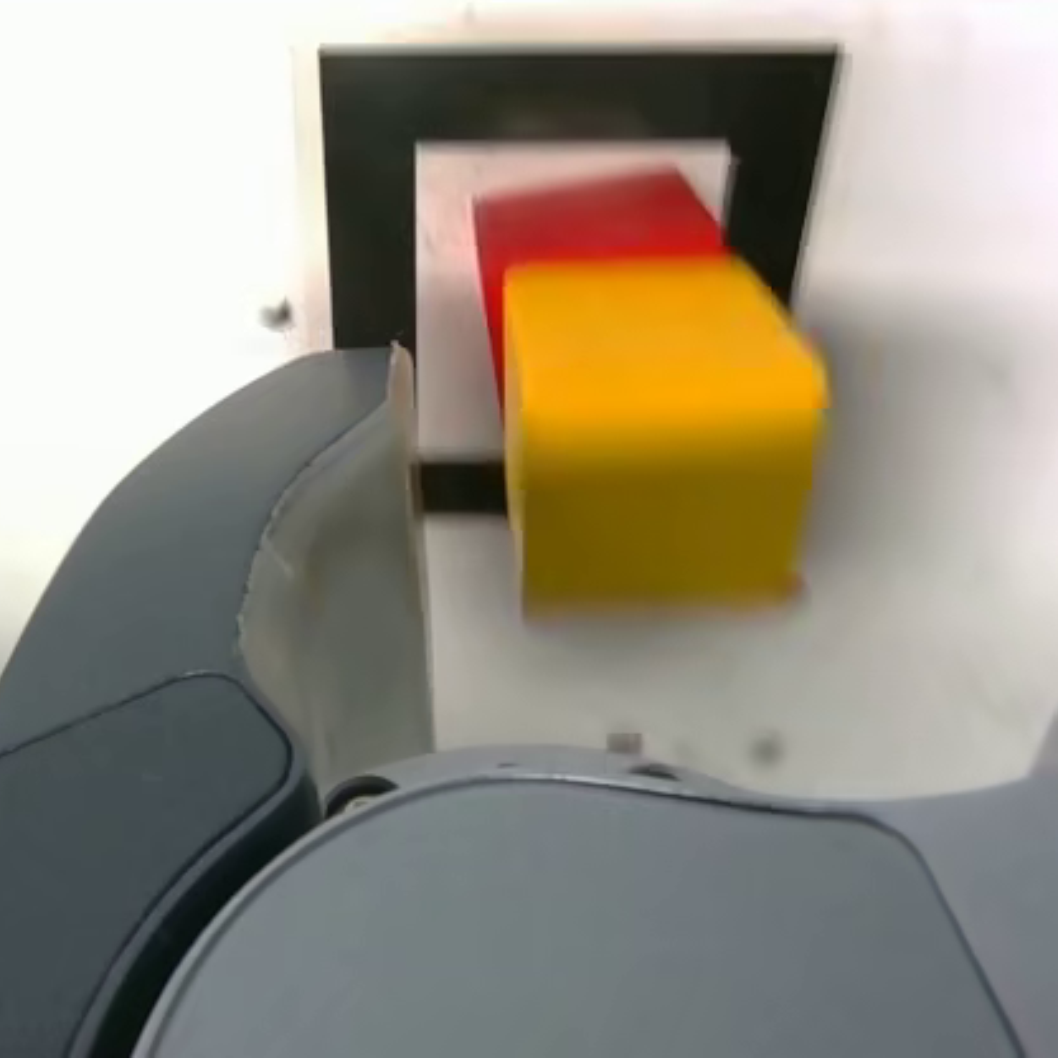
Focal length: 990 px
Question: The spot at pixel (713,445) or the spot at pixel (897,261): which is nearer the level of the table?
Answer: The spot at pixel (897,261).

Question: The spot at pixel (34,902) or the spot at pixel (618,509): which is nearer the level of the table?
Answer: The spot at pixel (618,509).

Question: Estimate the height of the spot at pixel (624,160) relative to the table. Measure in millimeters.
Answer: 0 mm.

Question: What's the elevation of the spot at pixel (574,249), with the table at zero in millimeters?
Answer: 29 mm.

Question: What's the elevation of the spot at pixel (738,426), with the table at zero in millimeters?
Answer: 80 mm.

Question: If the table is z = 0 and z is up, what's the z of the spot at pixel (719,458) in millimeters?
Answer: 81 mm.

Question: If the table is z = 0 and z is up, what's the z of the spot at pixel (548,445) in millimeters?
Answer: 80 mm.

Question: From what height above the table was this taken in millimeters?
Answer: 196 mm.

